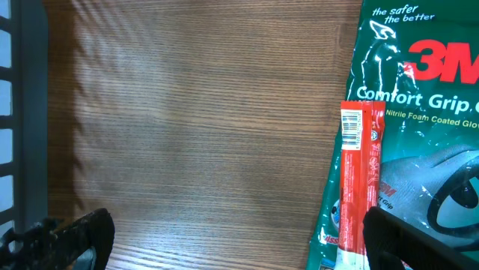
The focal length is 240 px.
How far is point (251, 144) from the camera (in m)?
0.22
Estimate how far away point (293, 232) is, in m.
0.22
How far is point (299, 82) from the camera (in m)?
0.21
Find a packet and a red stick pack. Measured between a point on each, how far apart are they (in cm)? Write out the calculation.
Packet: pixel (415, 66), depth ~ 18.1 cm
Red stick pack: pixel (361, 112), depth ~ 19.1 cm
Difference across the image ~ 4.9 cm
Depth difference = 19.1 - 18.1 = 1.0 cm
Total distance = sqrt(difference across the image**2 + depth difference**2) = sqrt(4.9**2 + 1.0**2) = 5.0 cm
